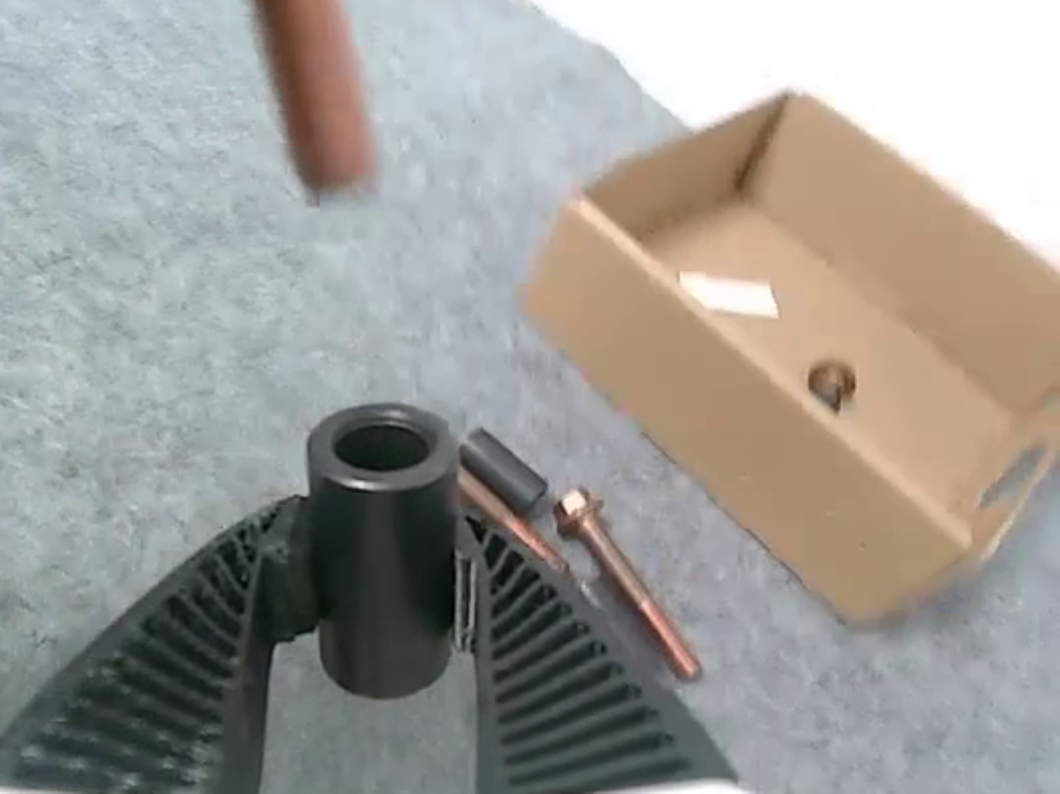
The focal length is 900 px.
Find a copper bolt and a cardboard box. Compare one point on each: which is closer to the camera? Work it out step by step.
Copper bolt: at (580, 519), depth ≈ 33.1 cm
Cardboard box: at (771, 248), depth ≈ 47.7 cm
Depths: 33.1 < 47.7
Closer: copper bolt
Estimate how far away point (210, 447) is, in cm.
32.7
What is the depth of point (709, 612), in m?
0.337
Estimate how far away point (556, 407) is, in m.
0.378
